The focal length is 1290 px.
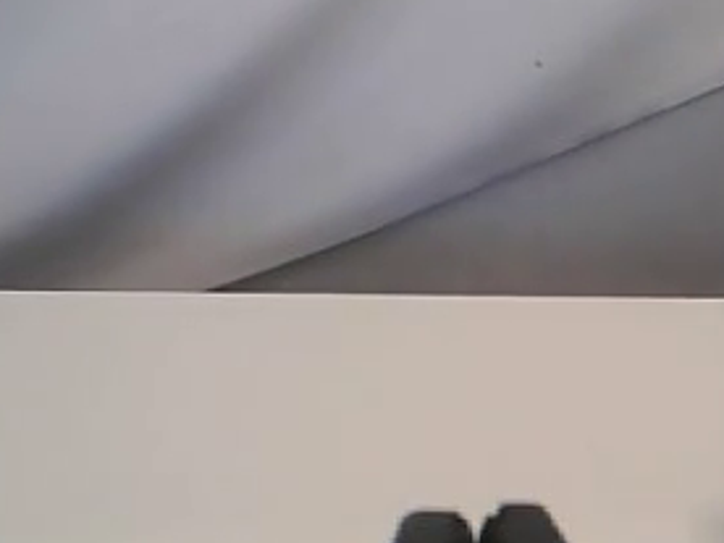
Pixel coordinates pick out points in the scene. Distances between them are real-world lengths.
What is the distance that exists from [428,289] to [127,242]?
8.98 inches

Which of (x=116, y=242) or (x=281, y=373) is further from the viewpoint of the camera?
(x=116, y=242)

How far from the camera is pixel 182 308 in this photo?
694mm

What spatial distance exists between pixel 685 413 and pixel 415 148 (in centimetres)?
39.8

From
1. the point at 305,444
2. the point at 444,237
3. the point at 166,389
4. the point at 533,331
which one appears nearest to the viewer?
the point at 305,444

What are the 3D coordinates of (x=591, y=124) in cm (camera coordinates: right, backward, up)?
(17.0, -95.0, 10.9)

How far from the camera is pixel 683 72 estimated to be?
0.942 metres

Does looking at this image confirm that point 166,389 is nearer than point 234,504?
No

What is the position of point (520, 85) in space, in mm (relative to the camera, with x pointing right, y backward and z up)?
(115, -931, 135)

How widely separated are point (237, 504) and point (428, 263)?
487 millimetres

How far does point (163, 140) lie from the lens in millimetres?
921

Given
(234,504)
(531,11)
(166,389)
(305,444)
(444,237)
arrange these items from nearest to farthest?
1. (234,504)
2. (305,444)
3. (166,389)
4. (531,11)
5. (444,237)

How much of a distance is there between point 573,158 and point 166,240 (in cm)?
30.6

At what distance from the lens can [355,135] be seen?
3.065ft

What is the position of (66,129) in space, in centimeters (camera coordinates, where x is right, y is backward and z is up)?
(-20.1, -91.0, 9.7)

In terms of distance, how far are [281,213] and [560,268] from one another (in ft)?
0.729

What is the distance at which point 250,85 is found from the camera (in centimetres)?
91.0

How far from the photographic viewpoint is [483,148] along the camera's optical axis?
0.949 meters

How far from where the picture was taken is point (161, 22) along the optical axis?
34.89 inches

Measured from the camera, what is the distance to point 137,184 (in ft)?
3.062

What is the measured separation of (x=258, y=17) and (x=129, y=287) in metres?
0.224

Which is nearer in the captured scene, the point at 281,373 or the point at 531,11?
the point at 281,373

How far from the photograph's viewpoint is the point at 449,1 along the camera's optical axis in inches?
35.45
